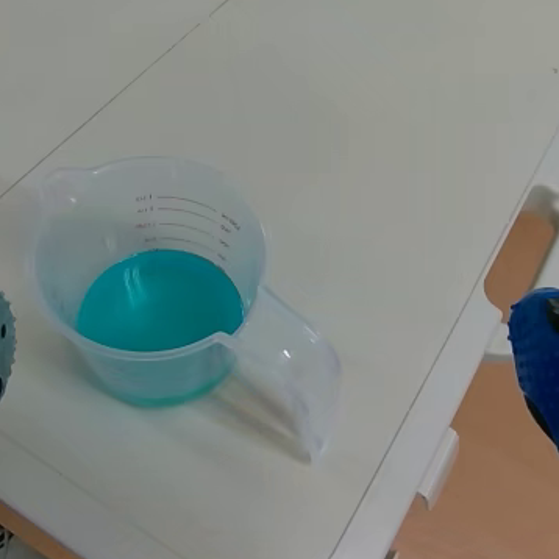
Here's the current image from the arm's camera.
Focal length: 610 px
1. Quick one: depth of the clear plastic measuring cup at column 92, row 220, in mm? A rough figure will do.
275 mm.
